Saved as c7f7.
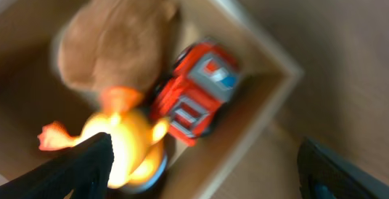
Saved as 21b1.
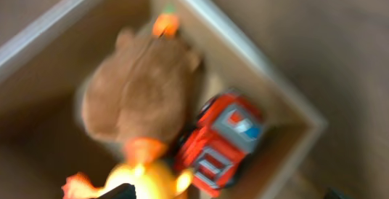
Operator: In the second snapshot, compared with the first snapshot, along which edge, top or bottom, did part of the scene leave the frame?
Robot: Bottom.
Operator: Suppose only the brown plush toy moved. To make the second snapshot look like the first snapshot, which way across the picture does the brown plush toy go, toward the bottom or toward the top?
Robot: Toward the top.
